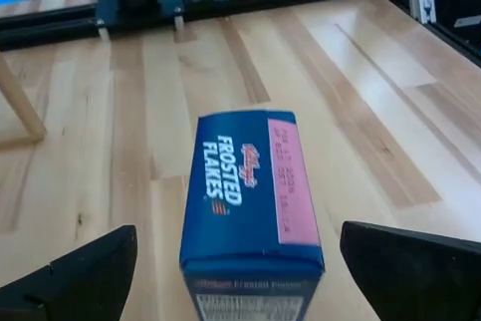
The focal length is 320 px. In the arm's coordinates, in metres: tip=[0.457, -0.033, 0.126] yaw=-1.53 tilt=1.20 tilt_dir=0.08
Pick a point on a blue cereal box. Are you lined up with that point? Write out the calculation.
Blue cereal box: at (252, 265)
Where the gripper would land if lowered vertically: (237, 239)
Offset right in the picture ~ 0.003 m
Offset up in the picture ~ -0.015 m
Picture right, in the arm's axes = (cos(yaw), sin(yaw)) = (cos(-1.53), sin(-1.53)) = (0.041, -0.999)
Picture up, in the arm's axes = (-sin(yaw), cos(yaw)) = (0.999, 0.041)
Move = offset right * picture right + offset up * picture up = 0.003 * (0.041, -0.999) + (-0.015) * (0.999, 0.041) = (-0.015, -0.004) m
Target = tip + move = (0.457, -0.033) + (-0.015, -0.004) = (0.442, -0.037) m
Length of the move = sqrt((-0.015)**2 + (-0.004)**2) = 0.016 m
Lined up (within 0.02 m)? 0.016 < 0.02, so yes
